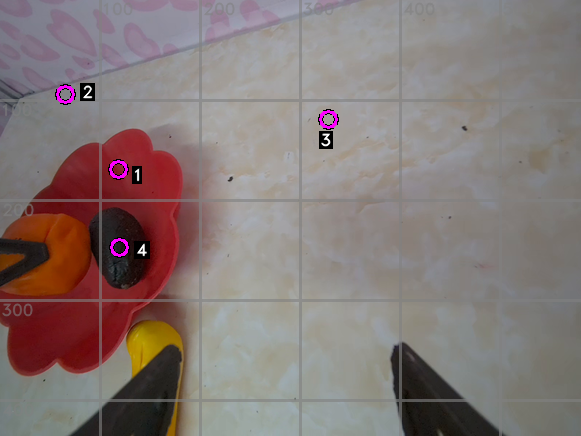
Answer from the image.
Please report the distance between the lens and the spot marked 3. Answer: 282mm.
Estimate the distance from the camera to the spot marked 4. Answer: 251mm.
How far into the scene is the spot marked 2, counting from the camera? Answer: 472mm.
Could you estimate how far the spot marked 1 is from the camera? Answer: 313mm.
